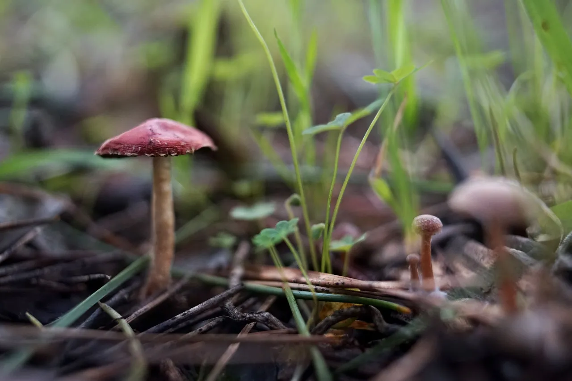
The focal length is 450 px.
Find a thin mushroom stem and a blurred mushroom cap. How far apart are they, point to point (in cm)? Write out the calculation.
Thin mushroom stem: at (161, 227), depth: about 13.8 cm
Blurred mushroom cap: at (493, 200), depth: about 8.6 cm
Gap across the image: about 7.8 cm
Depth gap = 13.8 - 8.6 = 5.2 cm
Distance = sqrt(gap across the image^2 + depth gap^2) = sqrt(7.8^2 + 5.2^2) = 9.4 cm
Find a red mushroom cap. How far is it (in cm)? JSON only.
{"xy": [156, 140], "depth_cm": 11.6}
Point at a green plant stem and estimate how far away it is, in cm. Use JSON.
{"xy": [304, 294], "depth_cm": 10.9}
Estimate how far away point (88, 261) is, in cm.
14.4
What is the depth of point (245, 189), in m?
0.189
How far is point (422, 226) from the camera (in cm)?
10.5
